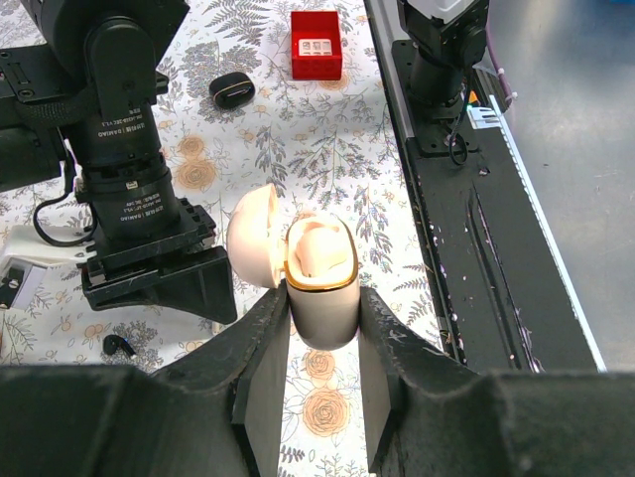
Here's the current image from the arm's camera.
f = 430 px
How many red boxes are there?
There is one red box.
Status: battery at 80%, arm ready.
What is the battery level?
The battery level is 80%.
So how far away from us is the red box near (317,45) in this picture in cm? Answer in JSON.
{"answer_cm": 58.1}
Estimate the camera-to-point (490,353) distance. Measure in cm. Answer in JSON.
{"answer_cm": 38.8}
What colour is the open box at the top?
The open box at the top is red.
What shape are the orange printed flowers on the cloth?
The orange printed flowers are round.
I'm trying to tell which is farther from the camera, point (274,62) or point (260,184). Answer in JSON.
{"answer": "point (274,62)"}
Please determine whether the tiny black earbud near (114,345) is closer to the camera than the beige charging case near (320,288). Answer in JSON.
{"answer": false}
